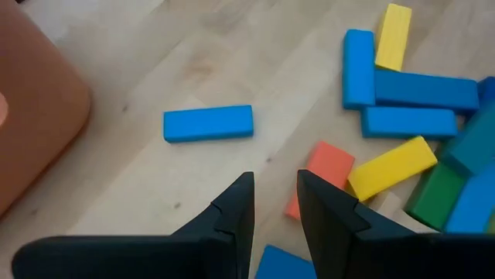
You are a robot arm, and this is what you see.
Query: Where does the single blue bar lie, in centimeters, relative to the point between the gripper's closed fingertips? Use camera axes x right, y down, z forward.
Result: (-4.4, -3.4, 9.8)
